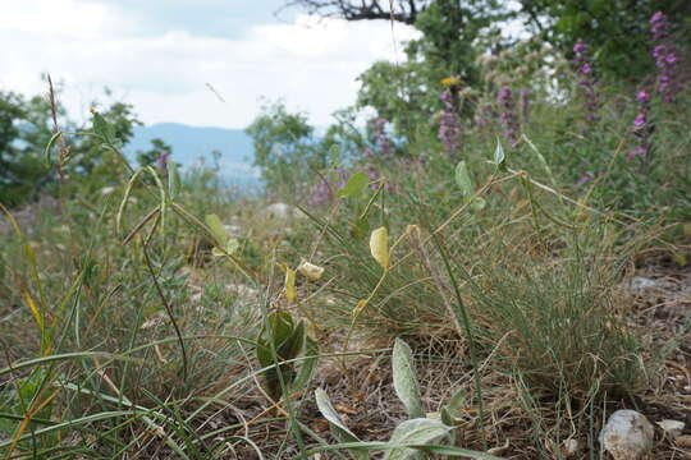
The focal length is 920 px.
Operator: Let me know the depth of the wildflower stalk seen at (x=663, y=56).
Options: 158.5 centimetres | 260.9 centimetres | 96.3 centimetres | 58.5 centimetres
Robot: 158.5 centimetres
Operator: how far is point (x=573, y=363) from the wildflower stalk seen at (x=663, y=56) in real life
Options: 51.3 centimetres | 89.3 centimetres
Robot: 89.3 centimetres
Operator: How far into the scene is point (x=577, y=378), counting from the camera?
Options: 89.2 centimetres | 14.1 centimetres | 26.1 centimetres | 48.3 centimetres
Robot: 89.2 centimetres
Operator: For the log: distance between point (x=580, y=385) and point (x=582, y=327)?
Options: 8.2 centimetres | 5.7 centimetres
Robot: 5.7 centimetres
Operator: please estimate depth for point (x=573, y=363)
Options: 87.4 centimetres | 53.9 centimetres
Robot: 87.4 centimetres
Operator: What distance separates point (x=580, y=385) from the camera?
Options: 185.0 centimetres | 89.6 centimetres | 382.2 centimetres
Robot: 89.6 centimetres
Operator: For this image, is point (x=582, y=327) less than 40 centimetres away from the camera?
Options: No | Yes
Robot: No
